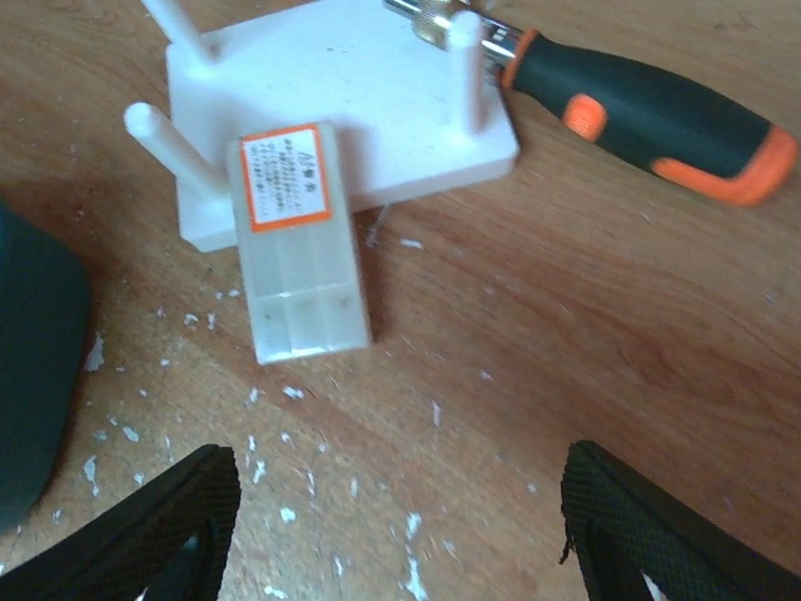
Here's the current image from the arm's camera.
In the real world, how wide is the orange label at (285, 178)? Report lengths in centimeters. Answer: I'd put it at 3.4 centimeters.
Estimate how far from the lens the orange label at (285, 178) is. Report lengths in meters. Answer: It's roughly 0.203 meters from the lens.
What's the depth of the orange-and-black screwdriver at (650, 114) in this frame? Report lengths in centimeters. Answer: 19.2 centimeters.
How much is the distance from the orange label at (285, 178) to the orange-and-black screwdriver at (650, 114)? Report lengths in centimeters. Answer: My estimate is 15.0 centimeters.
